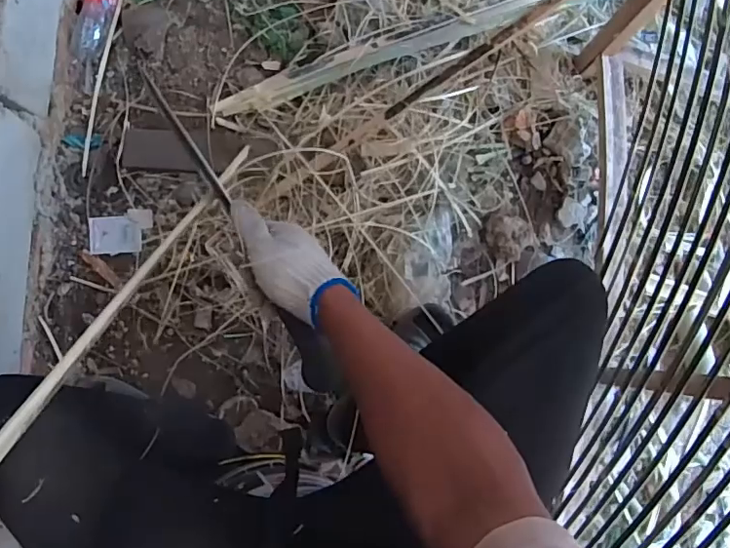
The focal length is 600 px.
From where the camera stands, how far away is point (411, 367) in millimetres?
421

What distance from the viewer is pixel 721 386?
60.5 centimetres

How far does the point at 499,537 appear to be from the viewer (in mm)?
302

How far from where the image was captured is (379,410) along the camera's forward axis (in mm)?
431

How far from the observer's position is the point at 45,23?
2.568 feet

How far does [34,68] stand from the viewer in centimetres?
76.2

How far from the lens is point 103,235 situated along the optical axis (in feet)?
2.94

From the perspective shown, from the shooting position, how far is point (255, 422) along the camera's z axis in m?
0.90
